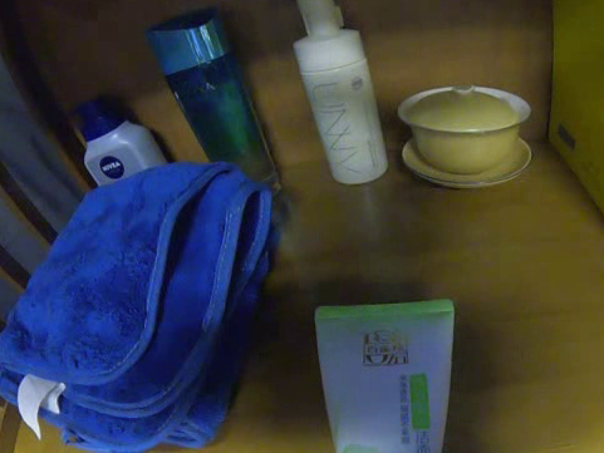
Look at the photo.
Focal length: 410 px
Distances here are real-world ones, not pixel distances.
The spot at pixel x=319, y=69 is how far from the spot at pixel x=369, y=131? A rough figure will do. 8 centimeters
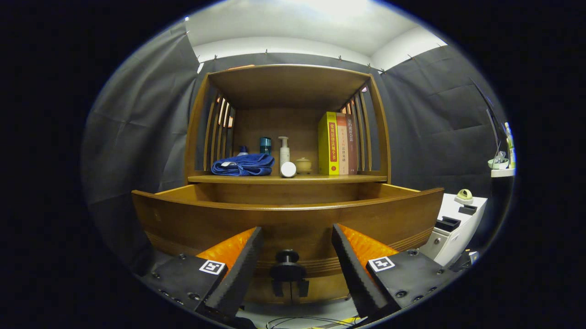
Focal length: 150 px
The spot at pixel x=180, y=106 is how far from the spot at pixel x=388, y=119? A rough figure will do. 188 centimeters
